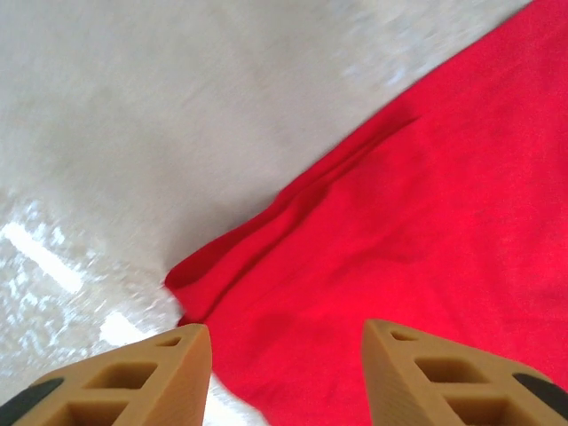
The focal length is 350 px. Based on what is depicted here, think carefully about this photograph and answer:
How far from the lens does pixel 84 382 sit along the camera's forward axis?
0.063 metres

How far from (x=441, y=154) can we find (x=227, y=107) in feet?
0.326

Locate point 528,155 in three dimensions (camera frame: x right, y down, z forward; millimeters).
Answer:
(128, -28, 177)

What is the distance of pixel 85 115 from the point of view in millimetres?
120

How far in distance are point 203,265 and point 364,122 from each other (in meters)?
0.091

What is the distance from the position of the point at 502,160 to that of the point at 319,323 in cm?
12.3

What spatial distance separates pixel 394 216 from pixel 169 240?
0.096m

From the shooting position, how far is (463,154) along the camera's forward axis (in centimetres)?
16.4

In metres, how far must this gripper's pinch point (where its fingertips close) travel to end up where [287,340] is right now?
0.057

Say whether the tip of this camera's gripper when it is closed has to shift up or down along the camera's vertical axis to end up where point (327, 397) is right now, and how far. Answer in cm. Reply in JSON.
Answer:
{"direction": "down", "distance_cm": 5.2}

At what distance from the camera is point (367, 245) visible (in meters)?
0.152

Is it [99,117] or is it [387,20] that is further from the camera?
[387,20]

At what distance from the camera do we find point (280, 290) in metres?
0.140

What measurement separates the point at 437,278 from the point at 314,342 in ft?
0.226

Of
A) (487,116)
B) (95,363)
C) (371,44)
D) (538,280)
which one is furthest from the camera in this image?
(538,280)

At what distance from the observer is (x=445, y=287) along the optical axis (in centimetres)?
17.1

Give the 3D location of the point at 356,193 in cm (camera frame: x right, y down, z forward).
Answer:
(3.2, -0.8, 14.8)

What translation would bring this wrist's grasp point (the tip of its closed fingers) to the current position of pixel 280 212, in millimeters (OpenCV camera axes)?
(-1, -34, 47)

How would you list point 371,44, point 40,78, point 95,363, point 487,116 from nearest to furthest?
point 95,363 → point 40,78 → point 371,44 → point 487,116

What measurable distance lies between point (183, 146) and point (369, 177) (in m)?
0.078

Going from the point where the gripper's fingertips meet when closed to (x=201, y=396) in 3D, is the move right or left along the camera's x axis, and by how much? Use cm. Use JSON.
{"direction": "left", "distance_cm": 2.0}

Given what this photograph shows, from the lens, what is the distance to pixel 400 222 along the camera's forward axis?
15.6 centimetres

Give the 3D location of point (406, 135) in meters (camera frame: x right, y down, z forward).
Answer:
(0.055, -0.033, 0.152)

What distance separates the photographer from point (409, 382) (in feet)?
0.203

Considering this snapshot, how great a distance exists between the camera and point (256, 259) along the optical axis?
13.7cm

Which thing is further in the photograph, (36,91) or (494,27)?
(494,27)
